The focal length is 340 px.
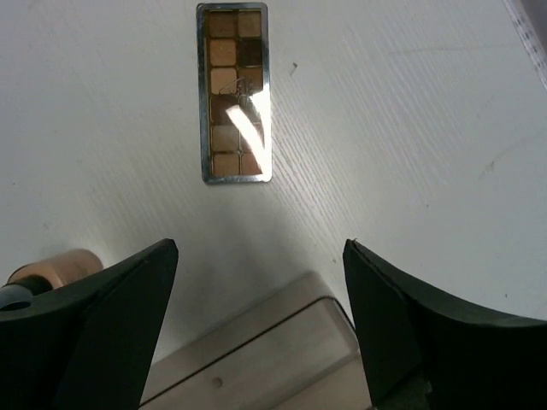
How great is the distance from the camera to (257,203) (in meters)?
0.26

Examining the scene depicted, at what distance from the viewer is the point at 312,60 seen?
0.833ft

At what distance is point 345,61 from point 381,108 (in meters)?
0.04

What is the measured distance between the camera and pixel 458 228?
26.7 centimetres

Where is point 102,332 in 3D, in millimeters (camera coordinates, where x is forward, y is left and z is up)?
(84, 43, -31)

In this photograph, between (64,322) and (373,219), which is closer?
(64,322)

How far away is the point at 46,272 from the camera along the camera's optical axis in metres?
0.20

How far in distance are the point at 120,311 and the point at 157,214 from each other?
17.0cm

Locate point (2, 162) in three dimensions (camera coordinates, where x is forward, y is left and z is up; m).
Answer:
(0.247, 0.203, 0.035)

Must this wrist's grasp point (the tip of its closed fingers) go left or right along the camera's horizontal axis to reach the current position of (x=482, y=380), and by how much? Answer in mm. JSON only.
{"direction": "right", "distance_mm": 42}

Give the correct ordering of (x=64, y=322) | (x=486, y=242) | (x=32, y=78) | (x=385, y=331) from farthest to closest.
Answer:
(x=486, y=242)
(x=32, y=78)
(x=385, y=331)
(x=64, y=322)

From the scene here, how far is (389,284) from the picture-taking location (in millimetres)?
93

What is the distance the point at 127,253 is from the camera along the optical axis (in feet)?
0.84

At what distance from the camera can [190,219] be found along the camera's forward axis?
0.26 metres

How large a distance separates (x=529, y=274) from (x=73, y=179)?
0.37 meters

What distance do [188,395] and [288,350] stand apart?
8.7cm

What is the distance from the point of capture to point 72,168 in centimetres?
25.0

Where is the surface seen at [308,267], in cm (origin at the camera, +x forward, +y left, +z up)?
(26.2, -2.8, -4.5)

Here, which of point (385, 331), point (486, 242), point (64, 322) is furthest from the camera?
point (486, 242)

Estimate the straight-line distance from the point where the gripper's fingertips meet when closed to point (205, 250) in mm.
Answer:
119

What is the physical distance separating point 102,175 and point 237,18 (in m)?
0.15

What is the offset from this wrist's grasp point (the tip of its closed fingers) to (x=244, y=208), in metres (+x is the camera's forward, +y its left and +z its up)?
(0.108, 0.016, 0.018)

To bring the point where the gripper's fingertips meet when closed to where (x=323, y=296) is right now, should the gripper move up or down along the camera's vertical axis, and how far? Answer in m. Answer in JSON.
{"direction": "down", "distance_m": 0.037}

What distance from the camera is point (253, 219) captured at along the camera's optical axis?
258 mm

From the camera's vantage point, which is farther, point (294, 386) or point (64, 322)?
point (294, 386)

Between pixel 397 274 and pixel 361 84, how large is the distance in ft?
0.64

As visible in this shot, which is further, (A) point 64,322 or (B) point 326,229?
(B) point 326,229
